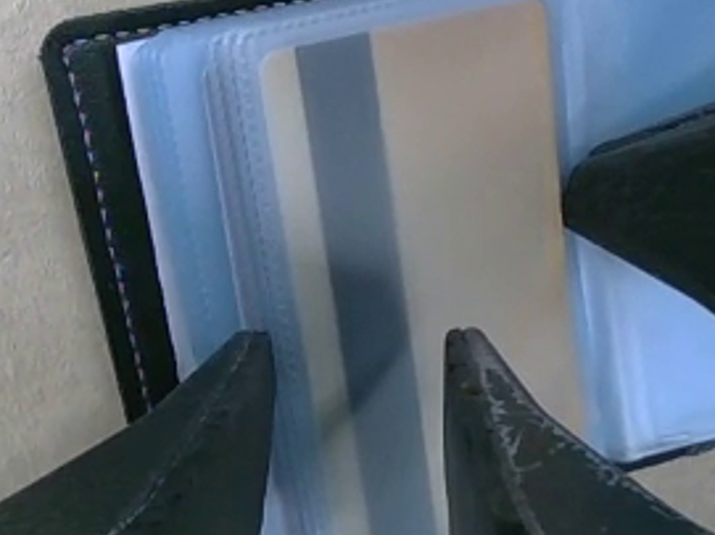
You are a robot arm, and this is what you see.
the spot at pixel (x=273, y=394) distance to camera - 14.4 cm
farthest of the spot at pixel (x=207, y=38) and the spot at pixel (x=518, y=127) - the spot at pixel (x=518, y=127)
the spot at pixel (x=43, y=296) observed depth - 16.3 cm
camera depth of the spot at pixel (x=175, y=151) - 14.8 cm
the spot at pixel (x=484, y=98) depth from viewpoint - 16.2 cm
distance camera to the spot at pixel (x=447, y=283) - 16.7 cm
